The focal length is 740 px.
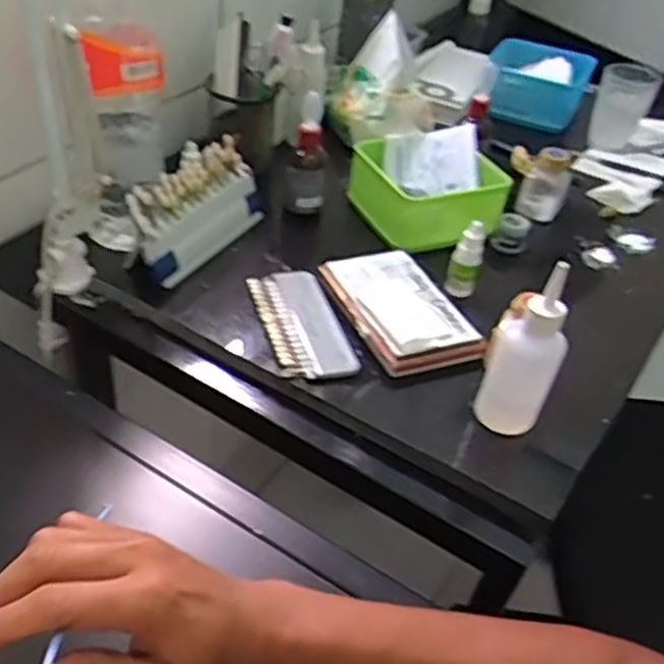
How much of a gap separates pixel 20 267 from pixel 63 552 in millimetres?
509

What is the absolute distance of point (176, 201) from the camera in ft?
2.355

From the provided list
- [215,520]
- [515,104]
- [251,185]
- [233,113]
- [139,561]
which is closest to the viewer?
[139,561]

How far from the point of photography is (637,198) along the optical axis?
94.0 centimetres

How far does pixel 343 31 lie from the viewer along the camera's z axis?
44.97 inches

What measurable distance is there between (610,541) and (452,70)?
749 mm

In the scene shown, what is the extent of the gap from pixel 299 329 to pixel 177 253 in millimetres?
152

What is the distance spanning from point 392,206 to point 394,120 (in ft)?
0.687

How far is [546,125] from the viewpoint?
1.087 m

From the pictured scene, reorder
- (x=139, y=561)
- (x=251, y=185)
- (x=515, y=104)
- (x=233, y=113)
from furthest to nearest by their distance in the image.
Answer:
(x=515, y=104), (x=233, y=113), (x=251, y=185), (x=139, y=561)

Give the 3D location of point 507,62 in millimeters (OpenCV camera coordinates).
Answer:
(253, -391, 1178)

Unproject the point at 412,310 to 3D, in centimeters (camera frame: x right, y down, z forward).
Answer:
(7.1, -1.7, 68.8)

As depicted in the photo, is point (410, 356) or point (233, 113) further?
point (233, 113)

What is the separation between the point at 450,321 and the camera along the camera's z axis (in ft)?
2.239

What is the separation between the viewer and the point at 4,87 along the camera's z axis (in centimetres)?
70.3

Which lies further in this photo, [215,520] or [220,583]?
[215,520]

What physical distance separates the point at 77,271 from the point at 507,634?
51.5cm

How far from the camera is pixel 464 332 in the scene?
676mm

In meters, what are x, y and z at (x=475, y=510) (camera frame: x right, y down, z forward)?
(0.112, 0.142, 0.583)

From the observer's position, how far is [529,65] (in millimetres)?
1162

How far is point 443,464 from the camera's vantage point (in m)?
0.582

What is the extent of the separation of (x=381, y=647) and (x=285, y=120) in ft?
2.456

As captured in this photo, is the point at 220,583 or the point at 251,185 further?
the point at 251,185
